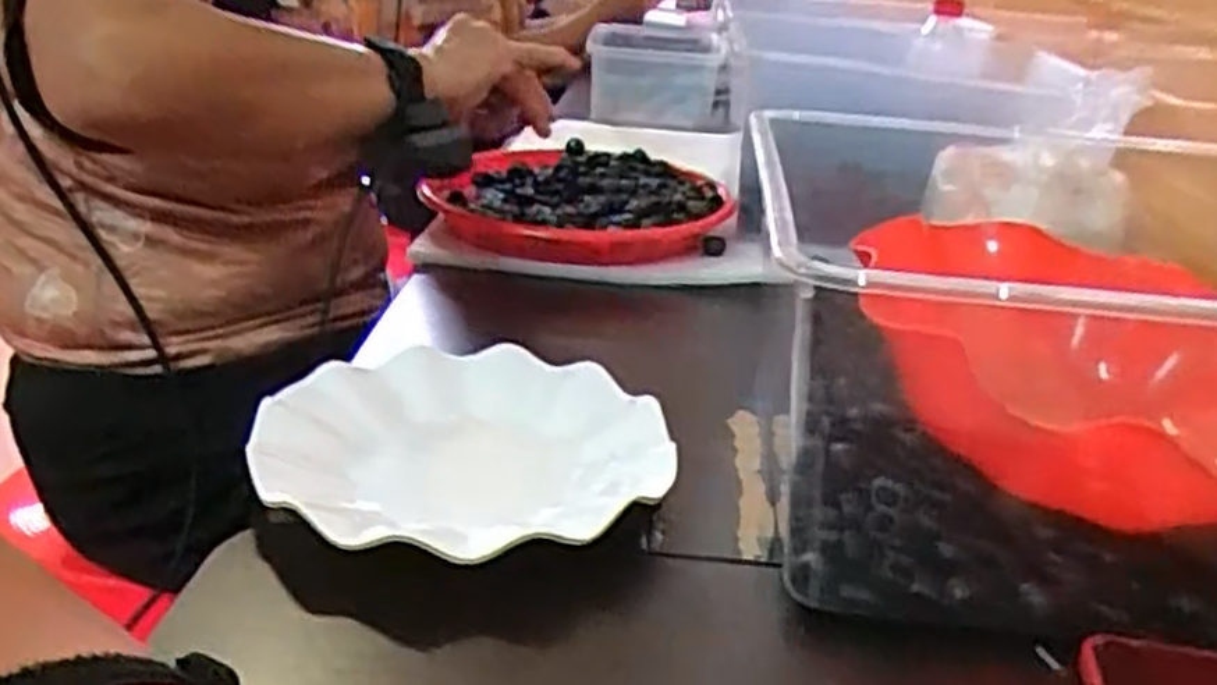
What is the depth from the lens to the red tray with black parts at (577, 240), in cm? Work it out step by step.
Edge pixels: (419, 183), (730, 218)
Actual size parallel to the image plane: about 23.5 cm
Size in the image = sqrt((730 - 419)^2 + (218 - 183)^2) = 313 px
Focal length: about 1080 px
Depth = focal length * actual size / size in the image = 1080 * 23.5 / 313 = 81.1 cm
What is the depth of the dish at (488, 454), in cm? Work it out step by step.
Edge pixels: (246, 462), (678, 449)
Actual size parallel to the image plane: about 19.4 cm
Size in the image = sqrt((678 - 246)^2 + (462 - 449)^2) = 432 px
Depth = focal length * actual size / size in the image = 1080 * 19.4 / 432 = 48.5 cm
